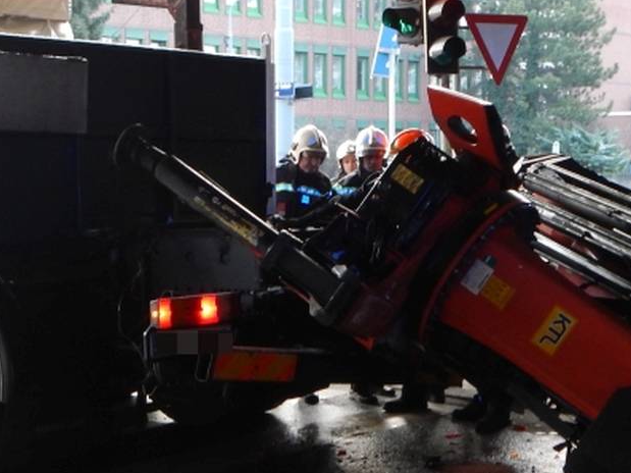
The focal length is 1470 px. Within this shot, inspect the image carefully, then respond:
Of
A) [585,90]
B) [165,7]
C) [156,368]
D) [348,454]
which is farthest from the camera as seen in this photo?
[585,90]

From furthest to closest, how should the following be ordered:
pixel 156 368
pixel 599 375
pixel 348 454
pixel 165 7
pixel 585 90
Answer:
pixel 585 90
pixel 165 7
pixel 348 454
pixel 156 368
pixel 599 375

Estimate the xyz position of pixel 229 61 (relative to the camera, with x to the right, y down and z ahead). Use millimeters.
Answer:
(-495, -1020, 8671)

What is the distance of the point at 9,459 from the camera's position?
7404 mm

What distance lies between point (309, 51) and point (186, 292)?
28.8m

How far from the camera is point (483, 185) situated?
6091 mm

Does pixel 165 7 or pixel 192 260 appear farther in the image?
pixel 165 7

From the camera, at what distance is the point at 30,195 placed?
754 centimetres

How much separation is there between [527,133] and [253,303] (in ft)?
93.7

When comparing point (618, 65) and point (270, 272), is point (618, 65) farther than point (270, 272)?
Yes

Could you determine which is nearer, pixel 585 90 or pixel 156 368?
pixel 156 368

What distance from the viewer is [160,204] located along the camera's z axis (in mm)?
8028

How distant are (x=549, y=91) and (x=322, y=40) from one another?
18.6 ft

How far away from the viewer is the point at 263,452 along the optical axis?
840 centimetres

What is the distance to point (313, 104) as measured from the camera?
36.6 meters

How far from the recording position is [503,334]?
5861 mm

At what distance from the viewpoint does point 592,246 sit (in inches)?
251

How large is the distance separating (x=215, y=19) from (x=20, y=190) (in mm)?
26089

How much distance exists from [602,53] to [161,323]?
126 ft

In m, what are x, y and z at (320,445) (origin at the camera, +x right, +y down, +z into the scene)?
(0.03, 1.21, 8.53)

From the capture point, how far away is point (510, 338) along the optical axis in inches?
230

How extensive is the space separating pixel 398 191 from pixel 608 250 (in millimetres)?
961

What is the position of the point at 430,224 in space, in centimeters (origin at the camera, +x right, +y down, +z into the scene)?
(47, -5, 605)
